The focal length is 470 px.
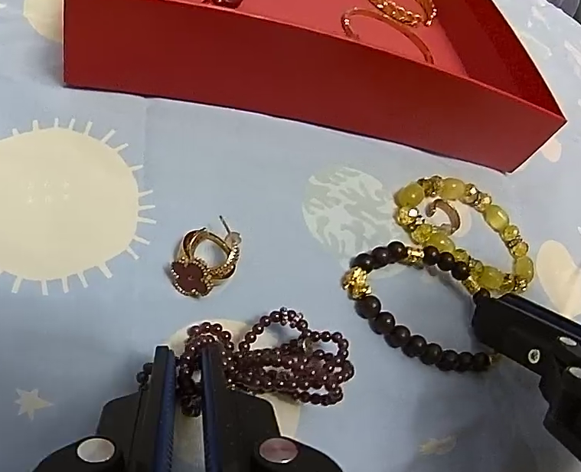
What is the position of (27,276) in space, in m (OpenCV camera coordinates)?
(-0.080, 0.013, 0.129)

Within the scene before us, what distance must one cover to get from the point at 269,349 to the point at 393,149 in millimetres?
123

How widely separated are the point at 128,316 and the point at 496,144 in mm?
197

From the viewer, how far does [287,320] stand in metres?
0.152

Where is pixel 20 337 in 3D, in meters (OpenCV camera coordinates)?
(-0.078, 0.030, 0.119)

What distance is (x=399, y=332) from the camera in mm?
169

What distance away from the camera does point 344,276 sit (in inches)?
6.94

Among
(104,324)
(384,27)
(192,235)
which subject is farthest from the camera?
(384,27)

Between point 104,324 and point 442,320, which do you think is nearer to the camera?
point 104,324

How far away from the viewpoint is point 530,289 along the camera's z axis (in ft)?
0.719

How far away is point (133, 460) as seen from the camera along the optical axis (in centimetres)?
7.2

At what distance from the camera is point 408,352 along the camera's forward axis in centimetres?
17.0

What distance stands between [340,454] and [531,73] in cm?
22.5

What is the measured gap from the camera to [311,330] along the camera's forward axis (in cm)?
15.5

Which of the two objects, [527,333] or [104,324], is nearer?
[104,324]

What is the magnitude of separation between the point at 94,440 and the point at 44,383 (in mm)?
57

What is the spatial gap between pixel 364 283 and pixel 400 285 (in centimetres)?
2.0

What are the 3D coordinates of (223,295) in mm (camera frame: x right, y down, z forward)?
(-22, 19, 153)

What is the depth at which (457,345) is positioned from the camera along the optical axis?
18.3 cm

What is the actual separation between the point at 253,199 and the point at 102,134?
0.062 metres

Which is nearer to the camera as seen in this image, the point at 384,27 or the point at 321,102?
the point at 321,102

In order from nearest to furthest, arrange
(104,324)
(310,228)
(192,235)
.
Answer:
(104,324)
(192,235)
(310,228)

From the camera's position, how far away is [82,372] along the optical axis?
4.85 inches
